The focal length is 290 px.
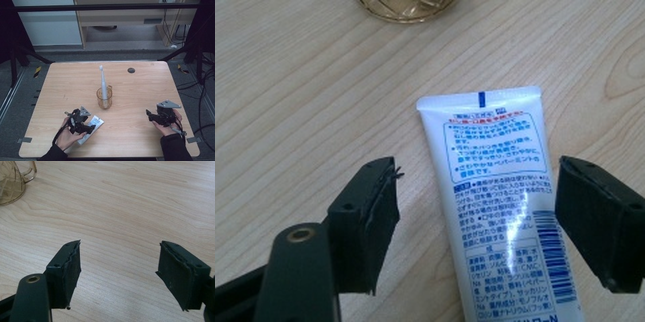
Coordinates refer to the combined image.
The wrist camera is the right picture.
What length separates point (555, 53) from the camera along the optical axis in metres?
0.158

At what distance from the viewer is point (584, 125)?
14.5 cm

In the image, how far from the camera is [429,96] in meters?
0.144

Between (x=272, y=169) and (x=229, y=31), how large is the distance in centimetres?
9.2

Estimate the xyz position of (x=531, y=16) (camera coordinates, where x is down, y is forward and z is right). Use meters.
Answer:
(-0.084, 0.166, 0.059)

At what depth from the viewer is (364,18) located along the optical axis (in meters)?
0.172

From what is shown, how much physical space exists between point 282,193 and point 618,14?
209 millimetres

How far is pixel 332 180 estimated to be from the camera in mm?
145

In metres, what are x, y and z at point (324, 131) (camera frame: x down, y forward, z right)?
(-0.015, 0.152, -0.054)

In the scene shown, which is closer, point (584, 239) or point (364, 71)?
point (584, 239)

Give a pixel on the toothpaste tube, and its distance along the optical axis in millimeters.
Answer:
(497, 222), 106 millimeters

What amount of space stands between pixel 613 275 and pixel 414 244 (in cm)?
8.3

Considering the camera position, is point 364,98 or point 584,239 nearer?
point 584,239

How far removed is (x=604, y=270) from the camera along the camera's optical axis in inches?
2.88

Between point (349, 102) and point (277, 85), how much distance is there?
4.2cm

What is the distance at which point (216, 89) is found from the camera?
0.537 ft

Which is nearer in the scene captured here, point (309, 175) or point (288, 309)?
point (288, 309)

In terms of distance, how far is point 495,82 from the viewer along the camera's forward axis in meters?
0.155
